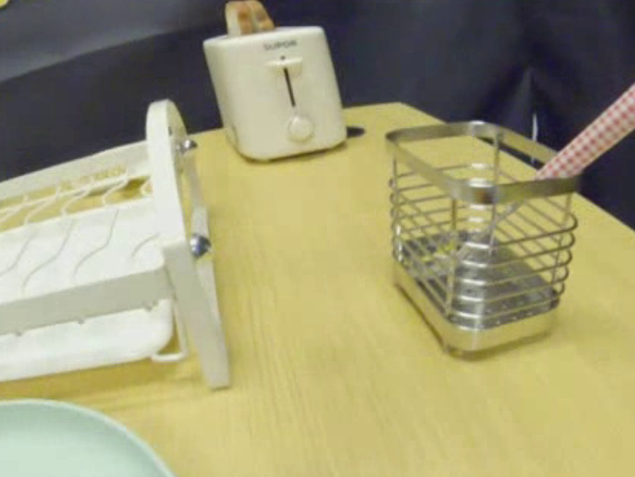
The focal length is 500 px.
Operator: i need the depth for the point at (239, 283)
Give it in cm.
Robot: 32.1 centimetres
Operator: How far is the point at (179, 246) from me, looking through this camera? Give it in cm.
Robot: 19.2 centimetres
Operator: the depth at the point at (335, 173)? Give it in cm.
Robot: 50.2 centimetres
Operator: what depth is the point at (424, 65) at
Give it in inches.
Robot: 34.0 inches
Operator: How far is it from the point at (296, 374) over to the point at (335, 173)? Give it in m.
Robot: 0.309 metres
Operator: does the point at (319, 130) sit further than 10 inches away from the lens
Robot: Yes
